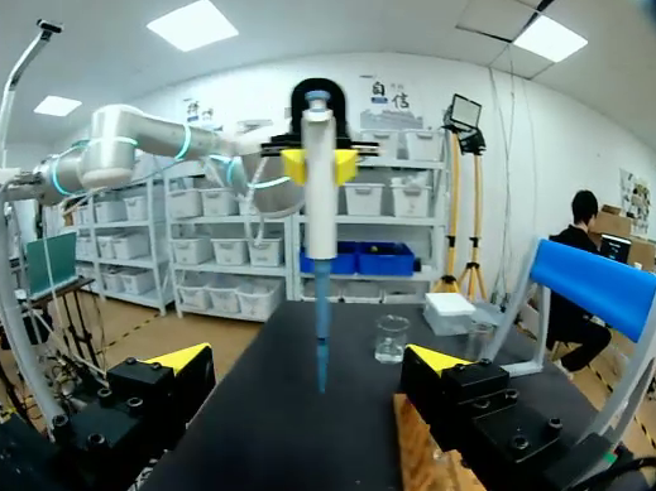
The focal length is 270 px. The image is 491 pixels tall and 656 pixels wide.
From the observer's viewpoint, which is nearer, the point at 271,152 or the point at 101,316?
the point at 271,152

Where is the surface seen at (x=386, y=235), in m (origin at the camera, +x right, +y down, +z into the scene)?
(0.542, -0.096, 2.452)

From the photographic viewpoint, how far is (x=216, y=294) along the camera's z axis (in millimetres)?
2107

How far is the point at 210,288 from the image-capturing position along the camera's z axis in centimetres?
212.1

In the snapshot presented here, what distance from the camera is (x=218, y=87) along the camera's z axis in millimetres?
2375

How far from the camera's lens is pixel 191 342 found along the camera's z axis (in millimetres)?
1818

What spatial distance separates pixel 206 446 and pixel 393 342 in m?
0.370

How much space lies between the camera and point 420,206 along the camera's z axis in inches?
72.77

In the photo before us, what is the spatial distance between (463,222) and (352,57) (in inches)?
76.63

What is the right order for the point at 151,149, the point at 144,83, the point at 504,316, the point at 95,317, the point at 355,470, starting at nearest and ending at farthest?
the point at 355,470, the point at 504,316, the point at 151,149, the point at 95,317, the point at 144,83

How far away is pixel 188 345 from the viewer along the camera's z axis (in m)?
1.776

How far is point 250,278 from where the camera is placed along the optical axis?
7.844ft

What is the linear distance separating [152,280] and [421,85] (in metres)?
3.581

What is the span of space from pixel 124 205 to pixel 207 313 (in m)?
1.704

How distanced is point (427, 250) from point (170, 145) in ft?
7.556

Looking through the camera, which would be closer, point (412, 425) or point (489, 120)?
point (412, 425)

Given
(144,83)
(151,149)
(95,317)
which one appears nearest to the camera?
(151,149)

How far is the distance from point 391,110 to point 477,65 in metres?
1.230

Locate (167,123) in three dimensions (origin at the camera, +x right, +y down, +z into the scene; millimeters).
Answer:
(-398, -316, 534)

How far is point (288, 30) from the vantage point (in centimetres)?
177.3

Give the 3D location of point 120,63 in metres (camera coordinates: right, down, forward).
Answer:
(-2.048, -1.907, 1.597)

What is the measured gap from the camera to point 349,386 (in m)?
0.417

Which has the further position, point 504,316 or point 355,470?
point 504,316
